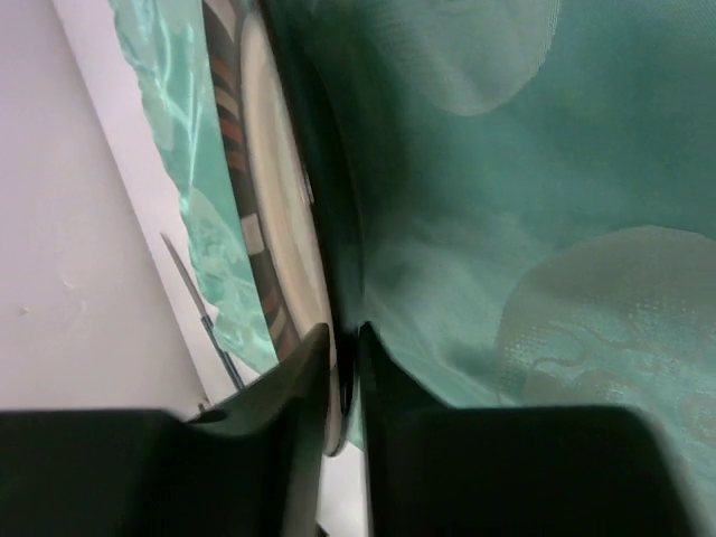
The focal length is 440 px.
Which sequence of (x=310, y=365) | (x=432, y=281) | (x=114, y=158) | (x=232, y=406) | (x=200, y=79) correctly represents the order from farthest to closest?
(x=114, y=158) → (x=200, y=79) → (x=432, y=281) → (x=310, y=365) → (x=232, y=406)

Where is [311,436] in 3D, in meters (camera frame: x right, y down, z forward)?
(-0.010, 0.036, 0.095)

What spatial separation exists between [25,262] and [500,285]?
66.8cm

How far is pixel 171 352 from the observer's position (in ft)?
2.435

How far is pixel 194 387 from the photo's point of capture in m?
0.779

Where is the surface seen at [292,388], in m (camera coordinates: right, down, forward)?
(-0.013, 0.023, 0.088)

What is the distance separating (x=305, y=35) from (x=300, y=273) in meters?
0.126

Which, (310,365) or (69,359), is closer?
(310,365)

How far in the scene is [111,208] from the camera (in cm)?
64.4

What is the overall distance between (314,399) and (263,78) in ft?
0.536

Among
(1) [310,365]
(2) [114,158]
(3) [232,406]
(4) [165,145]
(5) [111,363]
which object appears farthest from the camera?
(5) [111,363]

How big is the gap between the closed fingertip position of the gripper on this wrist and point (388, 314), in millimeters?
70

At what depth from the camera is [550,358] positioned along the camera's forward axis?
15.0 cm

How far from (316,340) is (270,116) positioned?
141 millimetres

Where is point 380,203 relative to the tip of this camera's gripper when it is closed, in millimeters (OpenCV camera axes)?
(14, -47, 32)

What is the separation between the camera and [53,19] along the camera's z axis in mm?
560

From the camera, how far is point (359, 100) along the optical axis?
6.52 inches

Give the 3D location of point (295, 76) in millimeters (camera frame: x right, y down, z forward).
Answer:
(-19, -58, 131)

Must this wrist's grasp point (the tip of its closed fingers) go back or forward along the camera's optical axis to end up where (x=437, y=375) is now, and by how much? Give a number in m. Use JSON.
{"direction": "forward", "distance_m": 0.058}

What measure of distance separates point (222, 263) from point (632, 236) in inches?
13.36

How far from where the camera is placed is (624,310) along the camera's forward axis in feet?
0.399

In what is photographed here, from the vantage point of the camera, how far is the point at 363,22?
149mm

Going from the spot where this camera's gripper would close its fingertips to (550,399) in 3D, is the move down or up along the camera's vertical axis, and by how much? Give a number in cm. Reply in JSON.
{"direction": "down", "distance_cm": 2.7}

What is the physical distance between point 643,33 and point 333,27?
0.105 meters

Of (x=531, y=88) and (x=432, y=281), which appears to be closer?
(x=531, y=88)

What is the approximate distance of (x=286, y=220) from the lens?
25.0cm

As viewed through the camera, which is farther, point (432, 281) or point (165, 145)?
point (165, 145)
